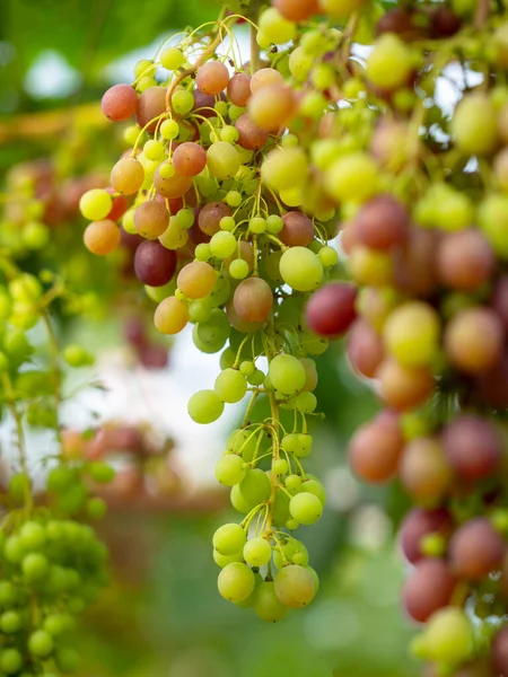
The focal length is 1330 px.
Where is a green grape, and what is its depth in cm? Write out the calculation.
Pixel: (390, 62)
Opposite edges: (386, 88), (393, 33)
Size in pixels = √((393 - 386)² + (88 - 33)²) = 55 px
Real size ≈ 1.6 cm
Depth = focal length × real size / size in pixels = 1330 × 1.6 / 55 = 38.7 cm
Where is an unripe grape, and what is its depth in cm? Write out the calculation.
Pixel: (236, 581)
Opposite edges: (231, 600), (241, 562)
Size in pixels = √((241 - 231)² + (600 - 562)²) = 39 px
Real size ≈ 1.4 cm
Depth = focal length × real size / size in pixels = 1330 × 1.4 / 39 = 47.7 cm
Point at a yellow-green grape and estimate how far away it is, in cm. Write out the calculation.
Pixel: (412, 334)
Opposite edges: (412, 367), (413, 301)
Size in pixels = √((413 - 412)² + (367 - 301)²) = 66 px
Real size ≈ 1.7 cm
Depth = focal length × real size / size in pixels = 1330 × 1.7 / 66 = 34.3 cm
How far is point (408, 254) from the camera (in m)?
0.357
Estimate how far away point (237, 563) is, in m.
0.469
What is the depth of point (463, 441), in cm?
35.1
